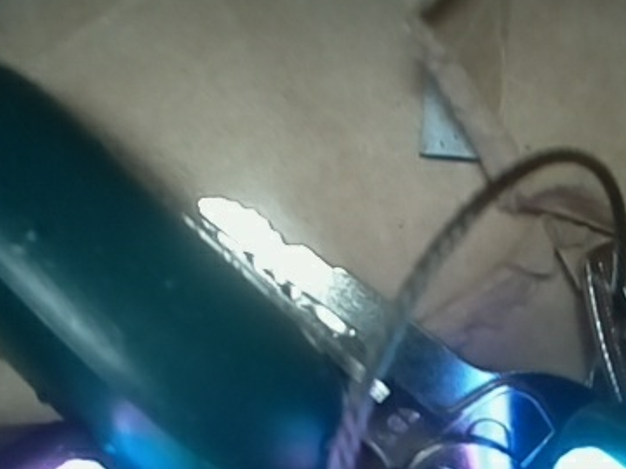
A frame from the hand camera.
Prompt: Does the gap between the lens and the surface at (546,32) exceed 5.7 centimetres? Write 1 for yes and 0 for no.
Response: 1

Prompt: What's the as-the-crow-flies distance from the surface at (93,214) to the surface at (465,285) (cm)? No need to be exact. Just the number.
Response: 5

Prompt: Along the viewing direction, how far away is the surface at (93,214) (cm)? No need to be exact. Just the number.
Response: 7

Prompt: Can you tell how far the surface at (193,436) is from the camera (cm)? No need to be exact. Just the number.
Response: 6

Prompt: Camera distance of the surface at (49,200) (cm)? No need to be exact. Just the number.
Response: 6

